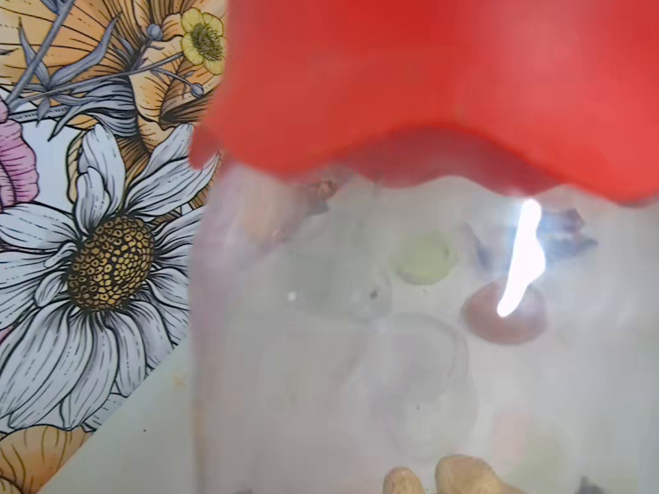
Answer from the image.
Tell me the distance from the camera to the point at 43,319. Measure in m. No need to be exact. Format: JSON
Answer:
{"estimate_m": 0.50}
In the actual world, the point at 188,372 is how far from the point at 2,250 (m)? No need to be exact. Format: JSON
Answer:
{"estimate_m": 0.21}
what depth is the point at 84,429 at
Measure in m. No need to be exact. Format: JSON
Answer:
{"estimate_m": 0.56}
The point at 152,369 is how far from the camera (m)? No need to be exact. Format: JSON
Answer:
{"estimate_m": 0.60}
what is distance of the point at 188,372 to the camera
Measure in m. No need to be exact. Format: JSON
Answer:
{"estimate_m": 0.56}
Need depth of the point at 3,451 from the camera. Measure in m. No need to be exact. Format: JSON
Answer:
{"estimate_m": 0.51}
